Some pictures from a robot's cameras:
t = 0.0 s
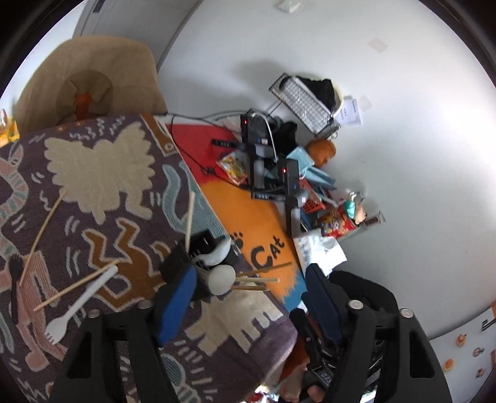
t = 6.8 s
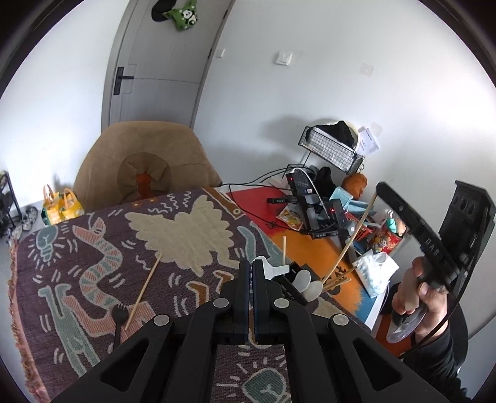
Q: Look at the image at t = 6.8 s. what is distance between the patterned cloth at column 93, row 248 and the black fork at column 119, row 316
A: The segment joining the patterned cloth at column 93, row 248 and the black fork at column 119, row 316 has a length of 7.0 in.
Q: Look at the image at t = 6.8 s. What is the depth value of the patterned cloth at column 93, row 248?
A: The distance between the lens and the patterned cloth at column 93, row 248 is 12.5 in.
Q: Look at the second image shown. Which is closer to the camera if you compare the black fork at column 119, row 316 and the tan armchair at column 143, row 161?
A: Between the black fork at column 119, row 316 and the tan armchair at column 143, row 161, the one that comes first in depth is the black fork.
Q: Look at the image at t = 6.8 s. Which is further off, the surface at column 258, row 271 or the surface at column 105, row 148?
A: Of the surface at column 258, row 271 and the surface at column 105, row 148, the one sitting further away is the surface at column 105, row 148.
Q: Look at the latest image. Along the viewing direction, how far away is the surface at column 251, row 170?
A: The distance from the camera to the surface at column 251, row 170 comes out to 47.7 in.
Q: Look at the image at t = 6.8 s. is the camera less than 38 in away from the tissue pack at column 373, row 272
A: yes
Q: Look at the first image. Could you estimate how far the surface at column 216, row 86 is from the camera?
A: The surface at column 216, row 86 lies at roughly 34.9 in from the camera.
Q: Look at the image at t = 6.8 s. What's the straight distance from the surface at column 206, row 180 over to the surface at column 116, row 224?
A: The Euclidean distance from the surface at column 206, row 180 to the surface at column 116, row 224 measures 14.2 in.
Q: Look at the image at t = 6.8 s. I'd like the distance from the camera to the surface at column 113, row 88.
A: Relative to the camera, the surface at column 113, row 88 sits at a depth of 35.8 in.
